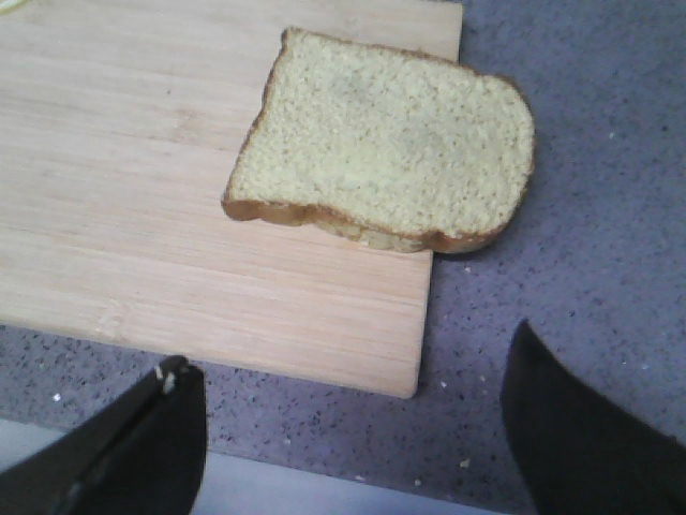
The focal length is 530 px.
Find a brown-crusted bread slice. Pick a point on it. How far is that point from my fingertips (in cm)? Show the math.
Where the fingertips would meet: at (353, 390), depth ≈ 11.7 cm
Brown-crusted bread slice: at (393, 149), depth ≈ 26.1 cm
Forward = object depth - fingertip depth = 26.1 - 11.7 = 14.4 cm
Right of the fingertips ≈ 2.4 cm
Down from the fingertips ≈ -7.9 cm
Distance = sqrt(forward^2 + right^2 + down^2) = sqrt(14.4^2 + 2.4^2 + (-7.9)^2) = 16.6 cm
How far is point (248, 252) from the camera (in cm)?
25.9
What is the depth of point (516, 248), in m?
0.275
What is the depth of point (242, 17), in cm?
32.2
